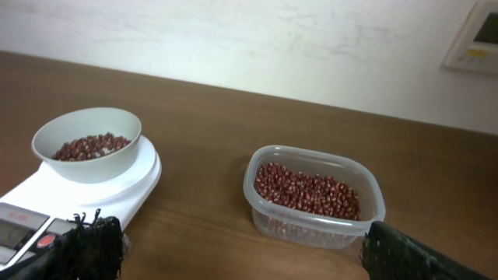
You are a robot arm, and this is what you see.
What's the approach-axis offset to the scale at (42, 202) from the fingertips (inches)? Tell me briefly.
Around 7 inches forward.

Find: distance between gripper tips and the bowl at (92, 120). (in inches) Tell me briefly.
The gap is 14 inches.

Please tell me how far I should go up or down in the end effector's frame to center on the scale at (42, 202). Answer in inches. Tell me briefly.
It's 5 inches down in the gripper's frame.

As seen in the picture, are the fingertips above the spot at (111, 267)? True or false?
True.

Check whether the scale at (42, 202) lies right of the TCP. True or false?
False

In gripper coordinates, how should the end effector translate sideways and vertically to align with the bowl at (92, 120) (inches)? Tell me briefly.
Go 9 inches left and 2 inches down.

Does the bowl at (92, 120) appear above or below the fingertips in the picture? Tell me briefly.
In the picture, the bowl at (92, 120) is above the fingertips.

